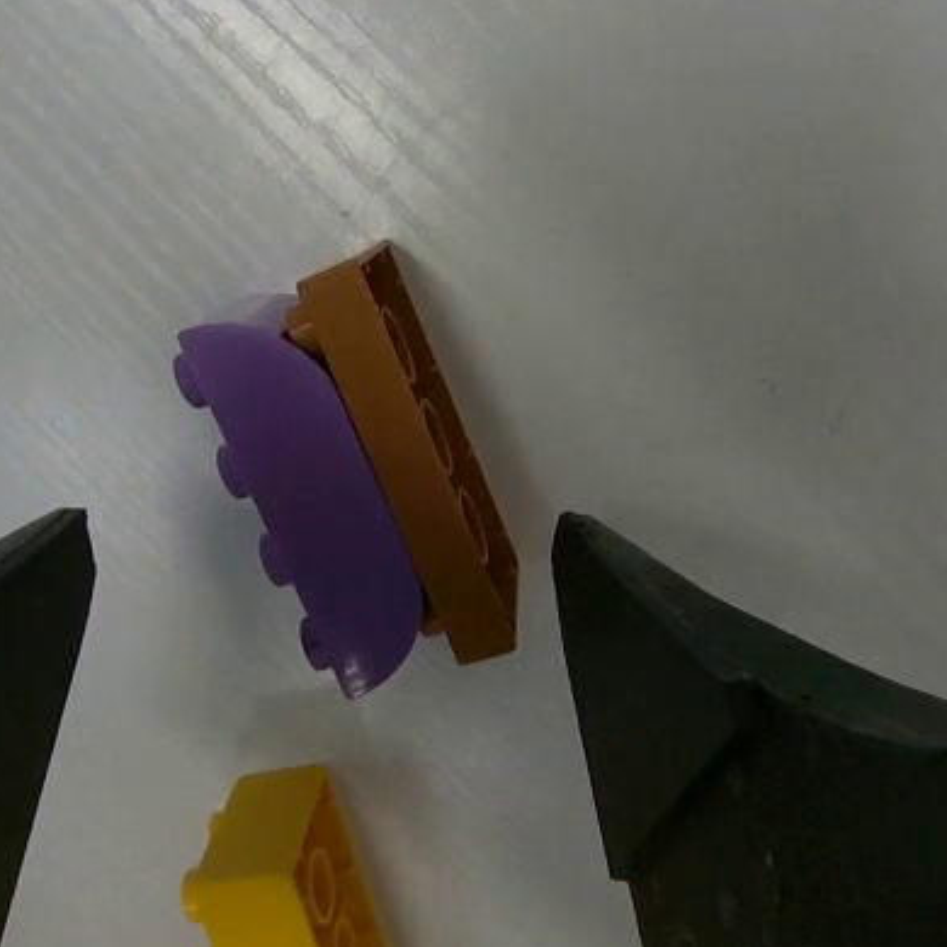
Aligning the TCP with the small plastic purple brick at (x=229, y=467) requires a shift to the left.
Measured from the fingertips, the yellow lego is 6.6 centimeters away.
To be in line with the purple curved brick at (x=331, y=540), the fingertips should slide 0.2 centimeters to the right.
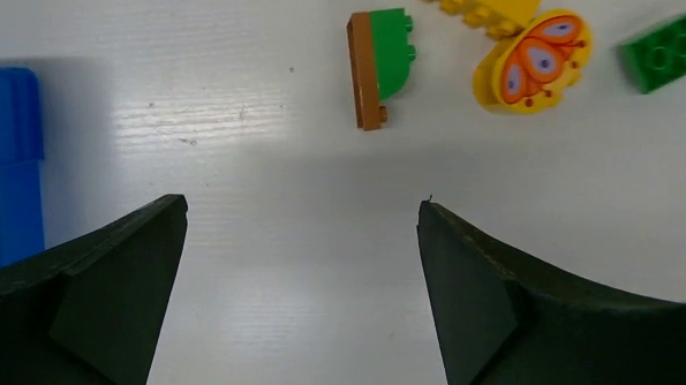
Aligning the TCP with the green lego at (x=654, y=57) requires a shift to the right.
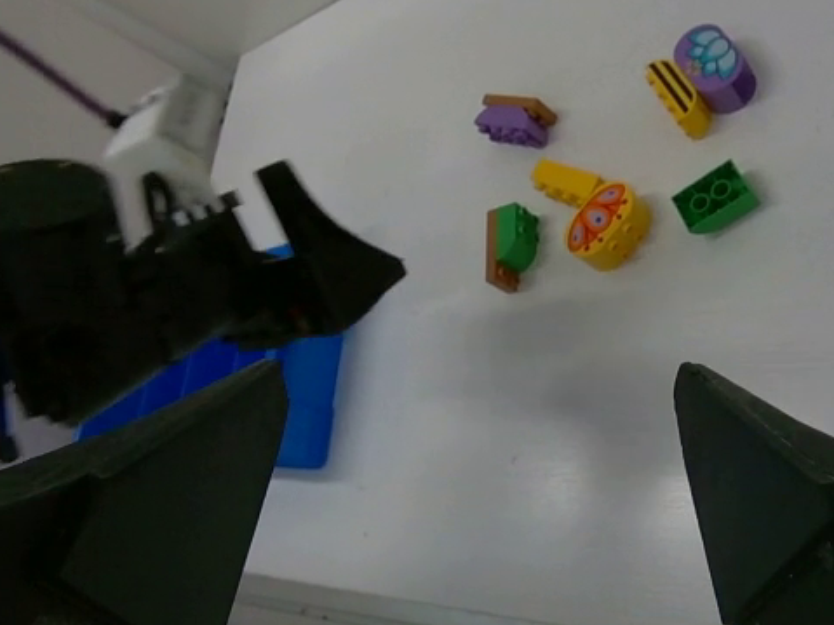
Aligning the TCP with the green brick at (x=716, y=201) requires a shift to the right.
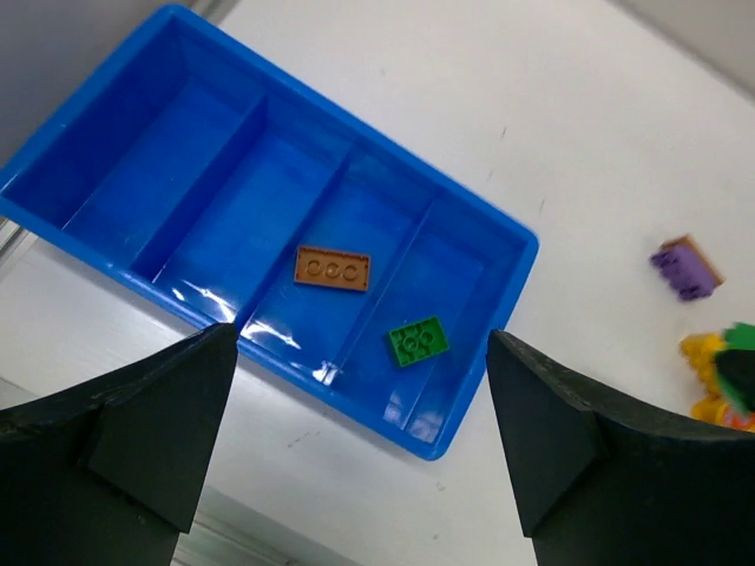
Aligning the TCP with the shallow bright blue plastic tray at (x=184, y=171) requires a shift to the left.
